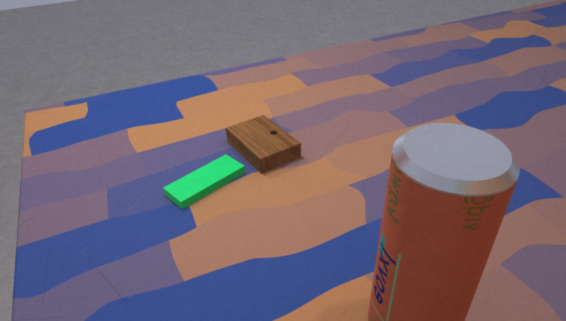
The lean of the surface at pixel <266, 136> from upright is 89°.
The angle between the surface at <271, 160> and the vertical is 0°.
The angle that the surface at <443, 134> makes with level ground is 0°.
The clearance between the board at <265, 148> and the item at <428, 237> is 6 inches.
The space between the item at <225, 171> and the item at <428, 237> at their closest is 7 inches.
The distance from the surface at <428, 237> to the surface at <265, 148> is 9 inches.
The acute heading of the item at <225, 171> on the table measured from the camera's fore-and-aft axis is 46°.
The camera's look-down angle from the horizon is 35°.
